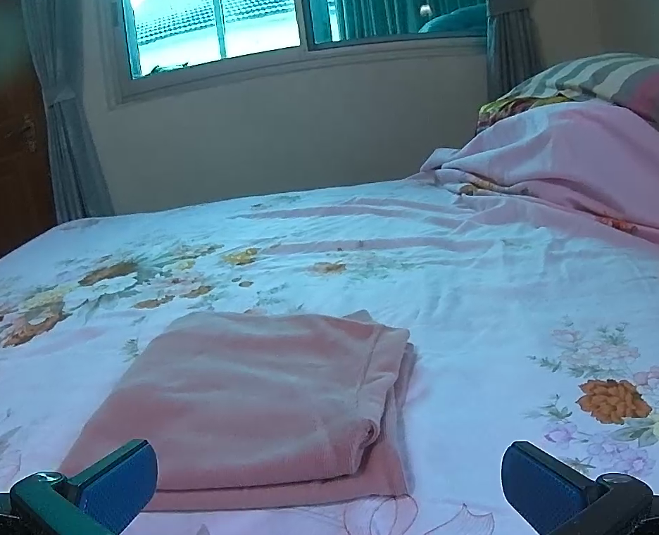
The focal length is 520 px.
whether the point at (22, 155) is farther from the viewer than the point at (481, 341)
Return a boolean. true
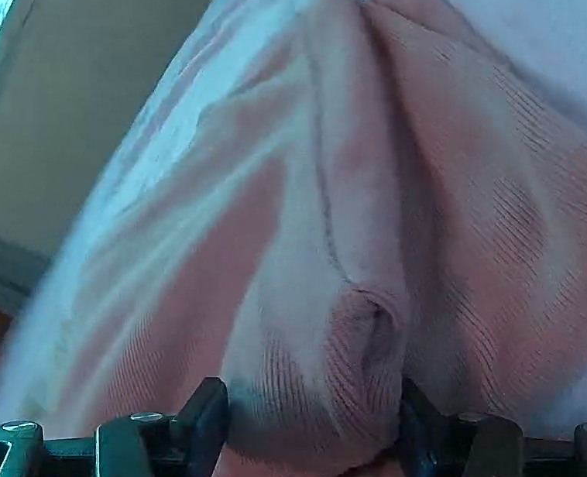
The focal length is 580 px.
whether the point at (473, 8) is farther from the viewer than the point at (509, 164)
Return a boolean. true
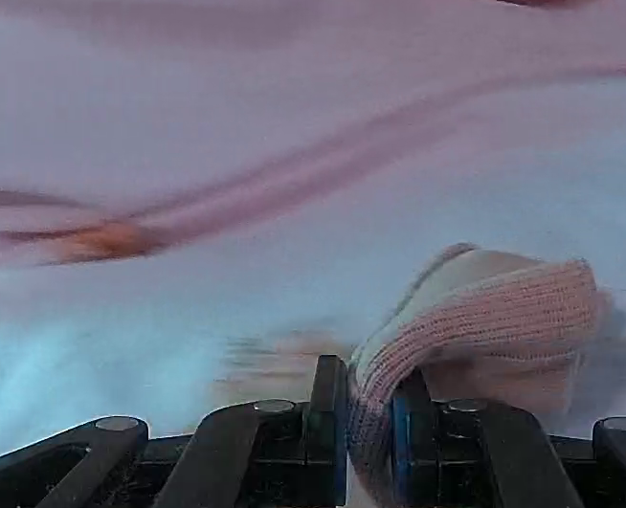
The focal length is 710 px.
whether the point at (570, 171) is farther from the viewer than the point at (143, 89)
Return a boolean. false
